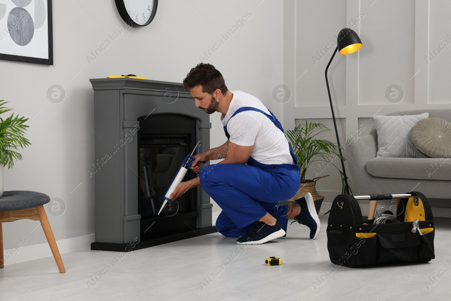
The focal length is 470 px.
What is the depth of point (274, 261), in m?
2.303
